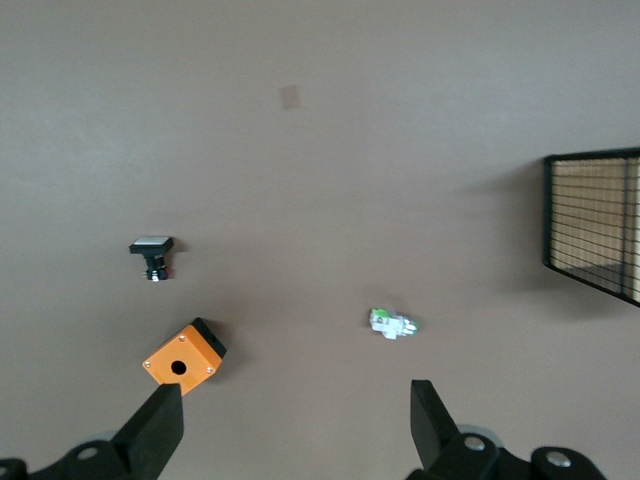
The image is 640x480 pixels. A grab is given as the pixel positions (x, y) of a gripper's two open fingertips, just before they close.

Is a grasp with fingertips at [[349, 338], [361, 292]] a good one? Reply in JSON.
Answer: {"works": false, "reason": "misses"}

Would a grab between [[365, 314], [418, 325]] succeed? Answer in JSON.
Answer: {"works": true}

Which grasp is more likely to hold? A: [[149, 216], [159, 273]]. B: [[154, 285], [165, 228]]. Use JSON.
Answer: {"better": "B", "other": "slips"}

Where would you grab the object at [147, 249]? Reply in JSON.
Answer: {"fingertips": [[151, 285], [162, 227]]}

